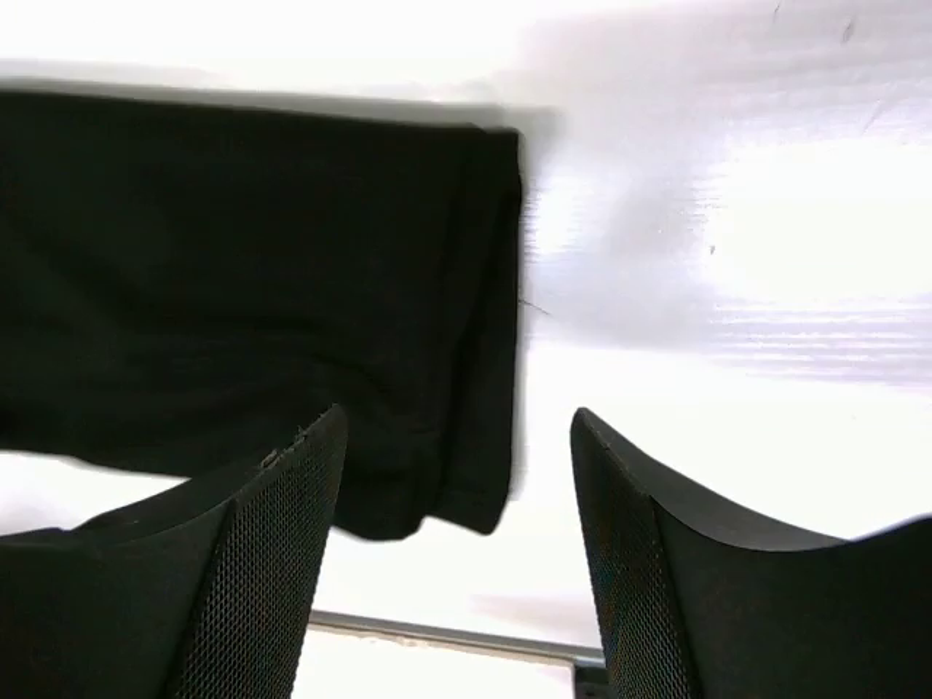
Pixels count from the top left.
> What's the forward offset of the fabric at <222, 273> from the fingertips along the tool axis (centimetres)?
6.1
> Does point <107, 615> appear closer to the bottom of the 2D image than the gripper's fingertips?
Yes.
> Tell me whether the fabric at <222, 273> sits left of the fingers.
Yes.
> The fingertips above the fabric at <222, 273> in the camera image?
No.
